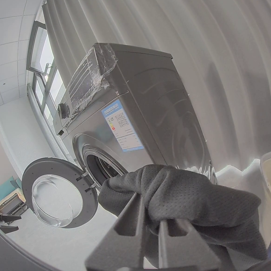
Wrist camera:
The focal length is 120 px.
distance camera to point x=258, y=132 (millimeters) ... 521
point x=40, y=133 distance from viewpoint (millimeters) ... 3342
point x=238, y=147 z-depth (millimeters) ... 575
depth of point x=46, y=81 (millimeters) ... 2300
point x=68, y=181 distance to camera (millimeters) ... 580
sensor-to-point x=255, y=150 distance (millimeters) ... 576
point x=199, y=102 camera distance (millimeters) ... 629
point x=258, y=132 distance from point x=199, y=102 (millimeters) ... 438
